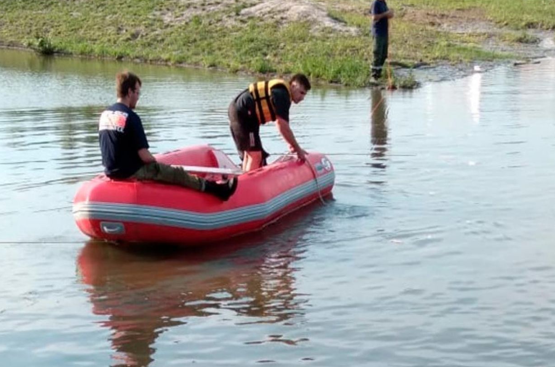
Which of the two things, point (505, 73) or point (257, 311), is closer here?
point (257, 311)

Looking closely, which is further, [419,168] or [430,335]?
[419,168]

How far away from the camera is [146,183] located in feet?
31.8

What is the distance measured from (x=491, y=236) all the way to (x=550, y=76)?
12.6 meters

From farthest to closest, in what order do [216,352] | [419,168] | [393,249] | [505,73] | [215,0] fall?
[215,0], [505,73], [419,168], [393,249], [216,352]

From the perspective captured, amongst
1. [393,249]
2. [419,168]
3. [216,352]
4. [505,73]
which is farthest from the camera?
[505,73]

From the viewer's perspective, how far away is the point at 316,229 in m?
10.7

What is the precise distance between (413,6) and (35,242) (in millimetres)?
23974

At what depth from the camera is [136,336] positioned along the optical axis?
7.83 m

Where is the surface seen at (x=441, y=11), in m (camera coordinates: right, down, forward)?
(4.94, -5.19, 31.94)

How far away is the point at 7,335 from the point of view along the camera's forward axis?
784 centimetres

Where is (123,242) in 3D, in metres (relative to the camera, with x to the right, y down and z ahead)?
(-1.48, 0.56, 10.20)

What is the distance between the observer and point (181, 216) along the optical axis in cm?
978

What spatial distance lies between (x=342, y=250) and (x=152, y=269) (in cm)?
175

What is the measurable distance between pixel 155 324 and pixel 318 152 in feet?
18.2

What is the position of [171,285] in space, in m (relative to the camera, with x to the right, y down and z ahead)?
(-0.90, 0.86, 9.01)

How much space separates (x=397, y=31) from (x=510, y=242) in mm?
17641

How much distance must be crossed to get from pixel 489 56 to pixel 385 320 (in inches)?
701

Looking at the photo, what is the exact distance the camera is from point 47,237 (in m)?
10.4

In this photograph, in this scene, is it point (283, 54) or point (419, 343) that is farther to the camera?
point (283, 54)

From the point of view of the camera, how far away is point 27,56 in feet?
89.0

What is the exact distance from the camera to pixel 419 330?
774cm

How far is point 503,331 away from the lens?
303 inches
